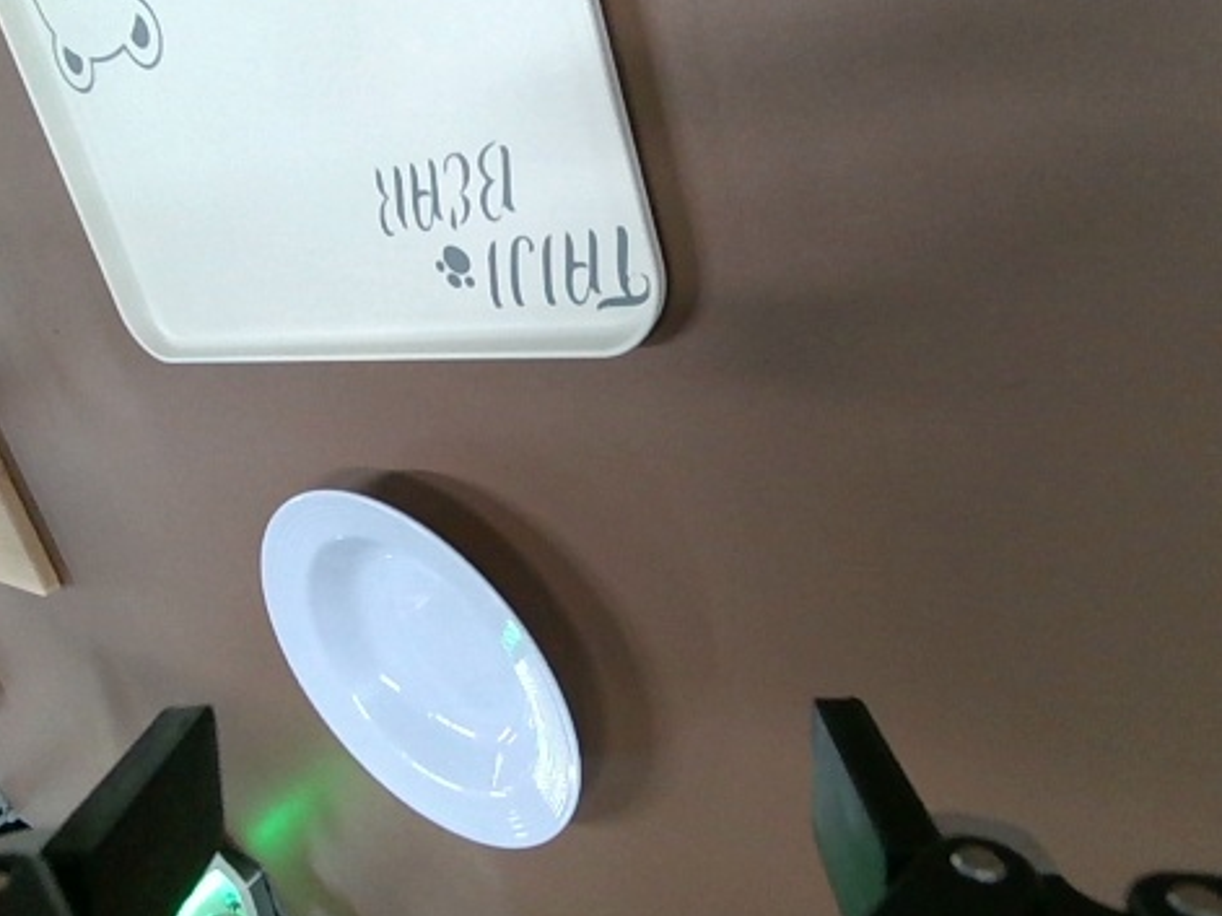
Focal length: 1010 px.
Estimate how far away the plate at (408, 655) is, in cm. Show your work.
Physical size ≈ 21.6 cm
Edge pixels: (285, 507), (556, 831)
Size in pixels = sqrt((556 - 285)^2 + (831 - 507)^2) = 422 px
Depth = focal length * physical size / size in pixels = 1010 * 21.6 / 422 = 51.7 cm
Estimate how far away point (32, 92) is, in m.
0.545
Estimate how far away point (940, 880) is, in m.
0.101
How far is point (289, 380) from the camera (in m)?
0.541
